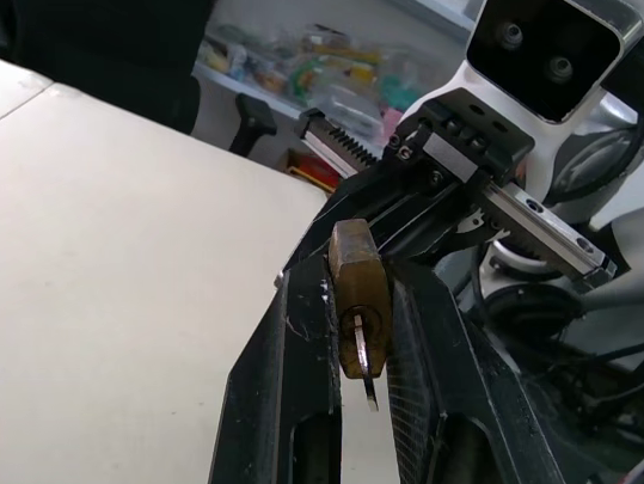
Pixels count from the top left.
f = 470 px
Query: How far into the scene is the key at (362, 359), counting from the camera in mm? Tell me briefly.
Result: Around 83mm.
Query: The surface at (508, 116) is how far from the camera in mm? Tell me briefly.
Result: That's 159mm.
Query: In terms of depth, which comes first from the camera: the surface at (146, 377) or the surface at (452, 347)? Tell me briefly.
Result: The surface at (452, 347) sits closer.
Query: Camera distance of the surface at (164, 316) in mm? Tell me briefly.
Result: Somewhere near 310mm.
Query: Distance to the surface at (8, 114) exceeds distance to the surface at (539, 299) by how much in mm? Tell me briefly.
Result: Roughly 138mm farther from the camera.
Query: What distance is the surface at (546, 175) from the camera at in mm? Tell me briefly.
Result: 179mm, roughly.
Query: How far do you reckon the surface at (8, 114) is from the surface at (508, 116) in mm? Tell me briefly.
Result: 480mm
